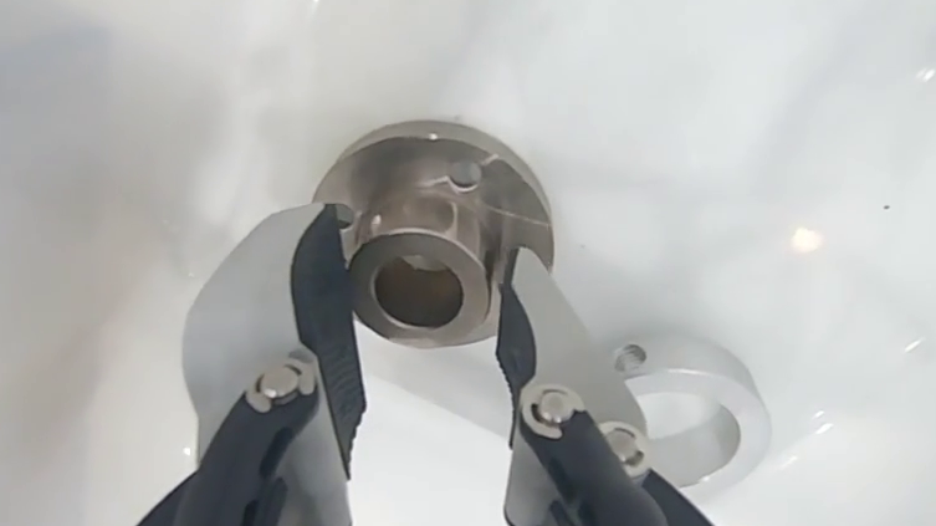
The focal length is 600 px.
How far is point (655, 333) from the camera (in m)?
0.149
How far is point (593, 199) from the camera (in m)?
0.133
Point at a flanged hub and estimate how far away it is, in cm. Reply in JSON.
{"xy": [431, 204], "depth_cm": 12.5}
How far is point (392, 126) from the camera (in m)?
0.128
